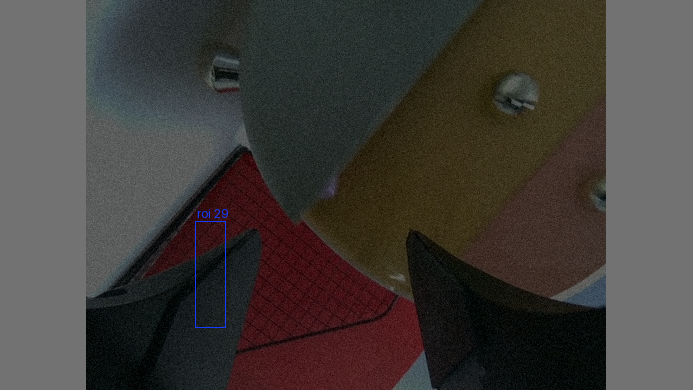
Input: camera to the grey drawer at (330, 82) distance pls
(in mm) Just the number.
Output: 129
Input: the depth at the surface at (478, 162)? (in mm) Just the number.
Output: 162
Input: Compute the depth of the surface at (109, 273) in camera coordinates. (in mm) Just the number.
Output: 273
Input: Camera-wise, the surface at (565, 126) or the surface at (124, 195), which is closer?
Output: surface at (565, 126)
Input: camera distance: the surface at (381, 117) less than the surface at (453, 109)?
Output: yes
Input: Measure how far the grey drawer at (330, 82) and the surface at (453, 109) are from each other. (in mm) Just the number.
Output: 65
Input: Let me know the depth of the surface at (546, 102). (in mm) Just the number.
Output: 157
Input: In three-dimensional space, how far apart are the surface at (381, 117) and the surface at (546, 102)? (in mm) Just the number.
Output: 89
